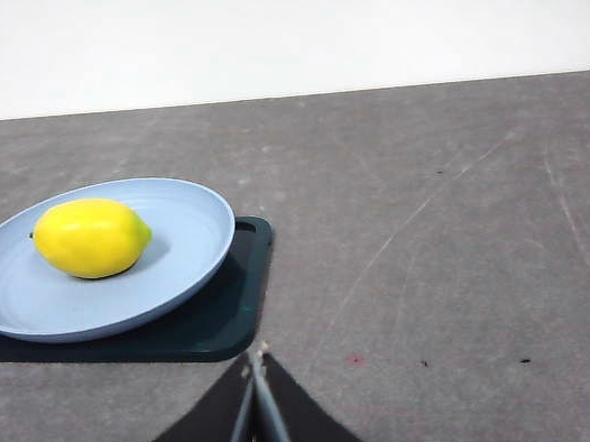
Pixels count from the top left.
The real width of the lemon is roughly 2.2 inches.
